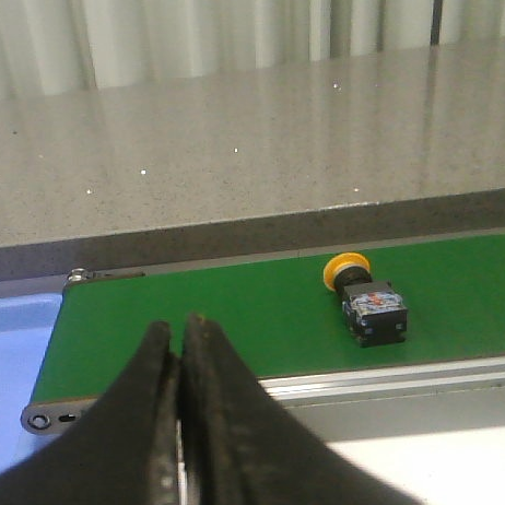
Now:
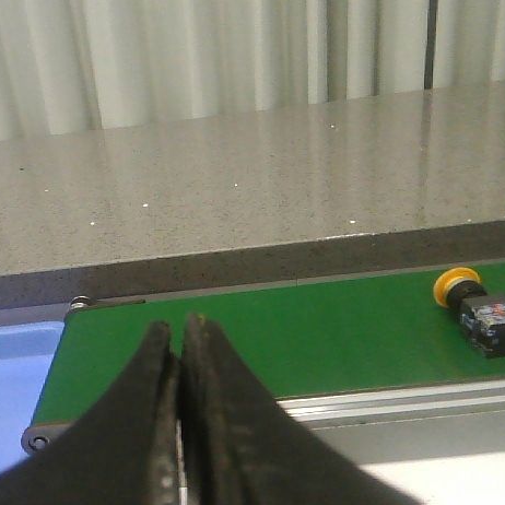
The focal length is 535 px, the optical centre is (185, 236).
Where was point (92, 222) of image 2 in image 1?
[88, 190]
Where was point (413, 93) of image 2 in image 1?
[419, 49]
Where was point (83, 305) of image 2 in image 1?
[81, 278]
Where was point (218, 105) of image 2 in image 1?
[216, 63]
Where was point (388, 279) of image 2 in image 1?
[392, 250]
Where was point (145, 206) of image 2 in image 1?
[143, 173]
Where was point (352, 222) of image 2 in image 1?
[355, 190]
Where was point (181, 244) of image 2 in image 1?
[180, 214]
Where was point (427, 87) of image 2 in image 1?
[434, 43]
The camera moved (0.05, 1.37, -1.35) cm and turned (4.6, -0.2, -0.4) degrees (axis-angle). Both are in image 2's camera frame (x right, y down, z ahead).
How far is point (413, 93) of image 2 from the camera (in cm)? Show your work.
Same point in image 1: (419, 49)
Lens distortion: small
Corrected for the turn = (419, 49) rotated by (-4.6, 0.2, 0.4) degrees = (417, 97)
Parallax in x = 417 - 413 = 4 px, too small to triangulate
Depth ≈ 109.2 cm
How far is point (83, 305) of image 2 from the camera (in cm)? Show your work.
Same point in image 1: (81, 278)
Lens distortion: small
Corrected for the turn = (81, 278) rotated by (-4.6, 0.2, 0.4) degrees = (82, 321)
Parallax in y = 321 - 305 = 16 px
Pixels from centre = 321 - 236 = 85 px
Depth = (focal length * move down - pixels from centre * move ahead) / parallax = (535 * 1.37 - 85 * (-1.35)) / 16 = (732.95 - (-114.75)) / 16 = 847.7 / 16 = 53.0 cm
